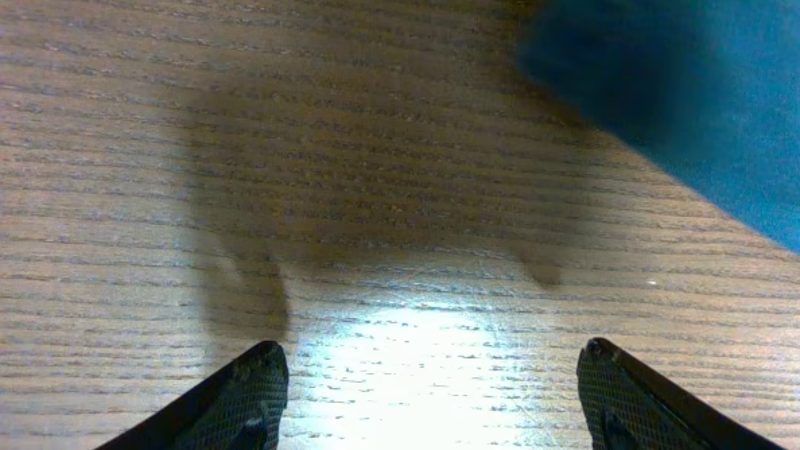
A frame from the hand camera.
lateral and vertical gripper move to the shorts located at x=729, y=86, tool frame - 7 centimetres right and 5 centimetres up
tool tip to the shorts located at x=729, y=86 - 10 centimetres
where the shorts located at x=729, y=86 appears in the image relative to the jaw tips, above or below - above
